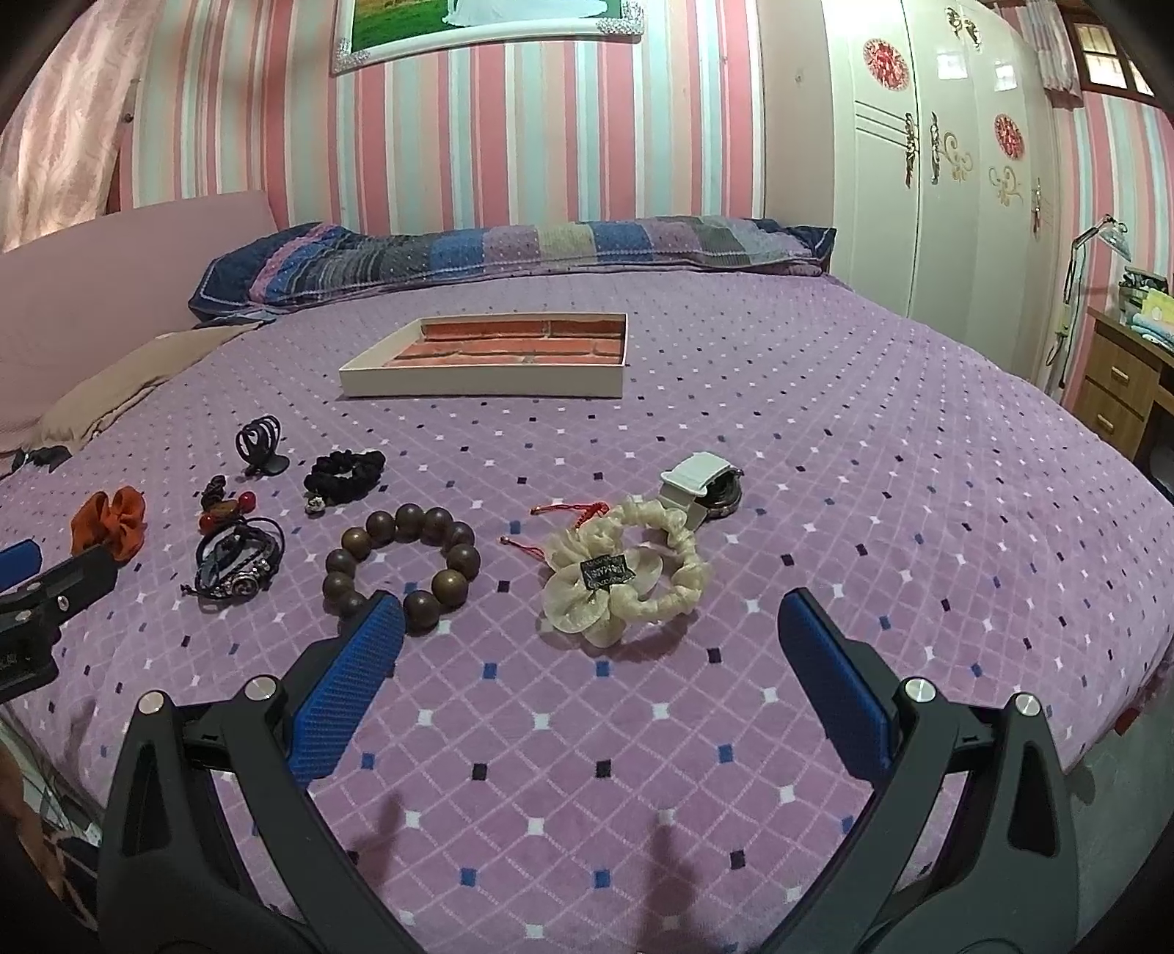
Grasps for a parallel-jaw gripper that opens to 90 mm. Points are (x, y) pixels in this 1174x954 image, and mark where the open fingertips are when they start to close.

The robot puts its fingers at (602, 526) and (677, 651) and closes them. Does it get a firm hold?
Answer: Yes

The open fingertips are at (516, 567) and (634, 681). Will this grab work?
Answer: No

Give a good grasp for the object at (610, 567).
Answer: [[536, 572], [699, 547]]

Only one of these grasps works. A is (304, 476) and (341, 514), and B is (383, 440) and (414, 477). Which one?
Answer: A

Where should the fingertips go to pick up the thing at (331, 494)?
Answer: [[296, 498], [398, 460]]

